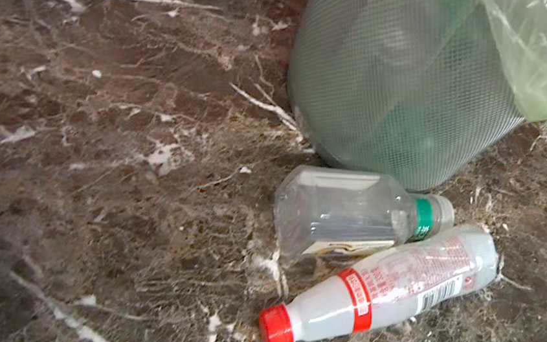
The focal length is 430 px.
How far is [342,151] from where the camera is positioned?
0.395m

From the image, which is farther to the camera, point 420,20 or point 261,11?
point 261,11

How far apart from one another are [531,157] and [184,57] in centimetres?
42.5

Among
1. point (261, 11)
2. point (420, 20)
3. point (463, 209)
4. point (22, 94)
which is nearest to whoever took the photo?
point (420, 20)

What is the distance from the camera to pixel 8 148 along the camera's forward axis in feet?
1.188

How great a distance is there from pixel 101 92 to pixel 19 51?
0.061m

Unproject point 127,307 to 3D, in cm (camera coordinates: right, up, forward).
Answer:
(-9.1, -8.6, 32.9)

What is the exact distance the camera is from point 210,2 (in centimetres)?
47.7

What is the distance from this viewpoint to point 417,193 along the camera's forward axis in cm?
41.9

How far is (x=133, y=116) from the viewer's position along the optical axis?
397 mm

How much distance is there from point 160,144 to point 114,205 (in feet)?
0.191

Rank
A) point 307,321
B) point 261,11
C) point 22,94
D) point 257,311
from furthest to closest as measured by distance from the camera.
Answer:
point 261,11, point 22,94, point 257,311, point 307,321

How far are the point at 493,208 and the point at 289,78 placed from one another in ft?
0.857

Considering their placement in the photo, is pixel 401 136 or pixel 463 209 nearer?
pixel 401 136

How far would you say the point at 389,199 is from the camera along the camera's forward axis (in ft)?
1.166

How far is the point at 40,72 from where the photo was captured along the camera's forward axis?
396mm

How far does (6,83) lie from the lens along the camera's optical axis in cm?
38.5

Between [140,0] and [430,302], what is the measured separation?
0.365 metres

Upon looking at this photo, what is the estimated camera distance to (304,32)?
1.287ft

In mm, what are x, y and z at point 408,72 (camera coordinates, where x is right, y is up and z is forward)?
(96, 66, 296)

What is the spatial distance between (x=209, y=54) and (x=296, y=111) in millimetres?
95

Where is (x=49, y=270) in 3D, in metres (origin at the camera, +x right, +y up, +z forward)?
(-0.136, -0.061, 0.331)
